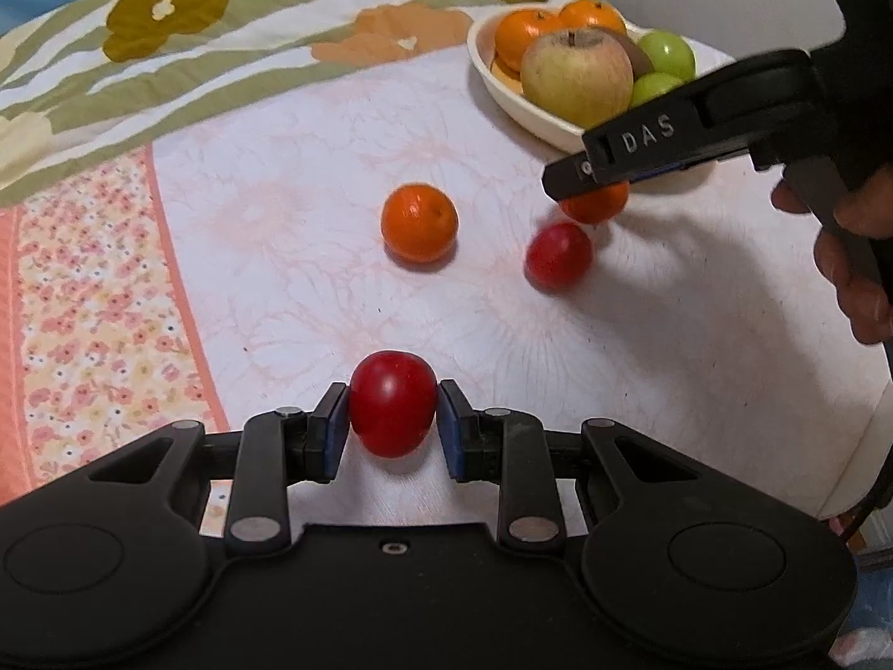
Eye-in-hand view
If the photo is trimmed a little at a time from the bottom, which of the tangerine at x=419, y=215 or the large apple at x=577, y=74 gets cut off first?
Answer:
The tangerine
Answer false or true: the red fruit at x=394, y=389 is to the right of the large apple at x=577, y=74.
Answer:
False
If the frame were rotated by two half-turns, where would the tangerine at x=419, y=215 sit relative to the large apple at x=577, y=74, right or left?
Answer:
Left
